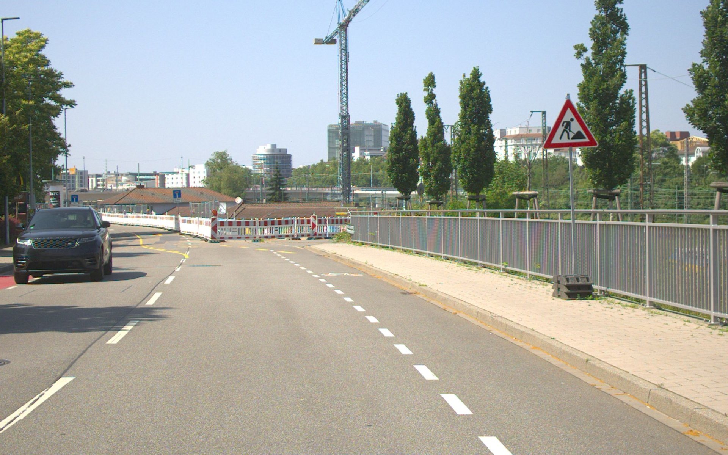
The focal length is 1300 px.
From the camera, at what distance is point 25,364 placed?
503 inches

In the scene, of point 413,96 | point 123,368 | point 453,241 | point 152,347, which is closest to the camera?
point 123,368

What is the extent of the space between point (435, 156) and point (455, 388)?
3581cm

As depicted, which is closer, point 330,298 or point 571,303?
point 571,303

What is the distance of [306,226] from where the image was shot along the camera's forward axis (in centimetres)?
6339

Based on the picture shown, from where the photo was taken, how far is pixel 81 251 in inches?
1115

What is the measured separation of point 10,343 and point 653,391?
798cm

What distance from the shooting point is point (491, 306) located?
18711mm

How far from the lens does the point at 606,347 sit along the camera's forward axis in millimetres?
13216

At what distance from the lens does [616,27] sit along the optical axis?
25.5 meters

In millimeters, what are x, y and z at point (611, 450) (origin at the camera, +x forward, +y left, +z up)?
(8236, -1582, -1433)

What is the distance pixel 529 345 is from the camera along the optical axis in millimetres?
14587

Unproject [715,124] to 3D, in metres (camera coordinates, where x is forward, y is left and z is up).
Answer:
(18.40, -5.01, 1.38)

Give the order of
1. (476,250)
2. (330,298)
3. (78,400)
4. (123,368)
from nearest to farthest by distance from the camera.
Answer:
(78,400)
(123,368)
(330,298)
(476,250)

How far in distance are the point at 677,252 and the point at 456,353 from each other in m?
4.18

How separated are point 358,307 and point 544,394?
943 centimetres

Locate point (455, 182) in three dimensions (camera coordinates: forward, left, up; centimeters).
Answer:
(4649, -338, 144)

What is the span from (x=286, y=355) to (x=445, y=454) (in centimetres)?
560

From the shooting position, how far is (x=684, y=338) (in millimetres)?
13570

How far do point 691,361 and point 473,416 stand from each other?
3.09m

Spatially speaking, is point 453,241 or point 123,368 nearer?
point 123,368

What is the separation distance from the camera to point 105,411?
9.75 metres

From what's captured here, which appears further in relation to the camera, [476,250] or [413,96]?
[413,96]
